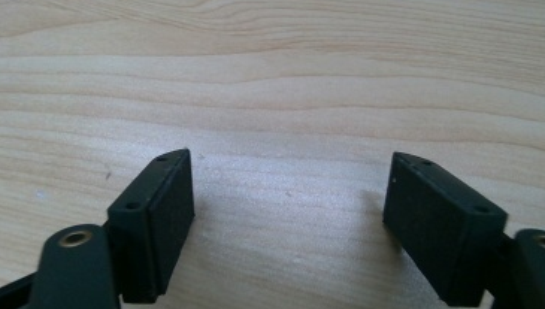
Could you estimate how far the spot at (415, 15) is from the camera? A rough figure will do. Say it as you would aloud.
Sixteen centimetres.

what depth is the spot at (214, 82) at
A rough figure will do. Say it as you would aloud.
Thirteen centimetres.

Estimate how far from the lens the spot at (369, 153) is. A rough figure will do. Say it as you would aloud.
Twelve centimetres.

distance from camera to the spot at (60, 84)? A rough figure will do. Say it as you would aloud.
Thirteen centimetres.

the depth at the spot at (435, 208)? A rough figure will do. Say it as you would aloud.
Seven centimetres.

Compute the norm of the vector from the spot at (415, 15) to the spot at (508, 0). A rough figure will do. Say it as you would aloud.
Five centimetres.

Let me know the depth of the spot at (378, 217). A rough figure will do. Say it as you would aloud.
Eleven centimetres.

